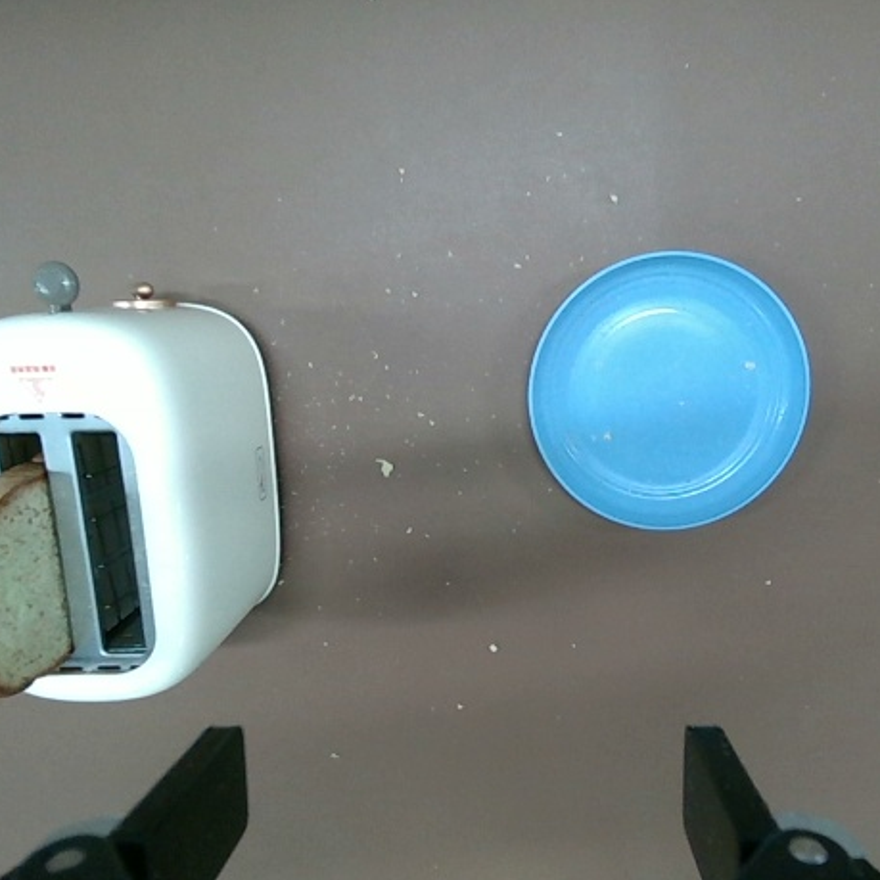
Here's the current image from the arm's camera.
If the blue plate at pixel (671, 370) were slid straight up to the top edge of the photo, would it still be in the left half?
No.

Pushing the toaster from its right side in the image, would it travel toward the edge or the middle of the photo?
The edge.

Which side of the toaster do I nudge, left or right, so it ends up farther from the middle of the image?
Right.

